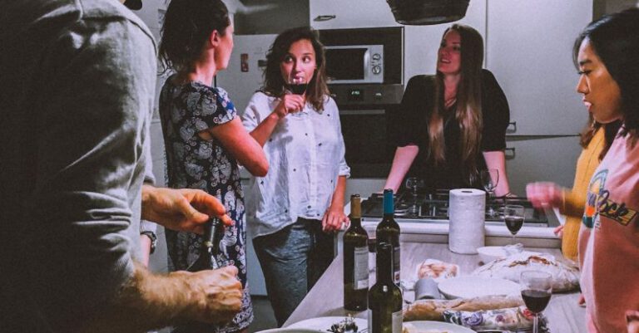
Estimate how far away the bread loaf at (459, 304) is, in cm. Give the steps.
Endpoints: (403, 312), (522, 305)
Physical size: about 27.5 cm
Size in pixels = sqrt((522 - 403)^2 + (312 - 305)^2) = 119 px
Focal length: about 600 px
Depth = focal length * physical size / size in pixels = 600 * 27.5 / 119 = 138.7 cm
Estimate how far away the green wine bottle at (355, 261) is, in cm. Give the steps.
Endpoints: (356, 194), (355, 313)
Physical size: about 29.9 cm
Size in pixels = sqrt((356 - 355)^2 + (313 - 194)^2) = 119 px
Depth = focal length * physical size / size in pixels = 600 * 29.9 / 119 = 150.8 cm
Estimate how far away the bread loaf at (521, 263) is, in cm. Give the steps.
Endpoints: (480, 266), (578, 289)
Physical size: about 28.5 cm
Size in pixels = sqrt((578 - 480)^2 + (289 - 266)^2) = 101 px
Depth = focal length * physical size / size in pixels = 600 * 28.5 / 101 = 169.3 cm
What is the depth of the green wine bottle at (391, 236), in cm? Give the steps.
Endpoints: (393, 191), (393, 279)
Physical size: about 23.2 cm
Size in pixels = 279 - 191 = 88 px
Depth = focal length * physical size / size in pixels = 600 * 23.2 / 88 = 158.2 cm
